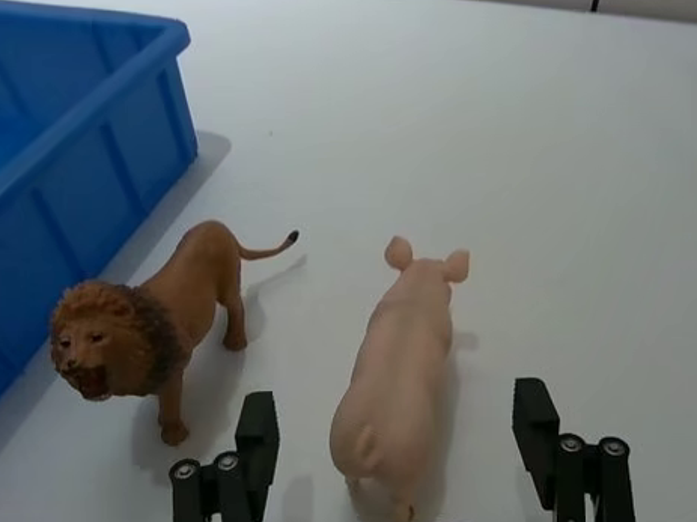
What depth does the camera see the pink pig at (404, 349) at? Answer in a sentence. It's about 0.182 m away.
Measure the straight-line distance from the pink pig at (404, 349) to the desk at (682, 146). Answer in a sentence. That's roughly 0.237 m.
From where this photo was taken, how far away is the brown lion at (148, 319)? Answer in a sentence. It's about 0.176 m away.
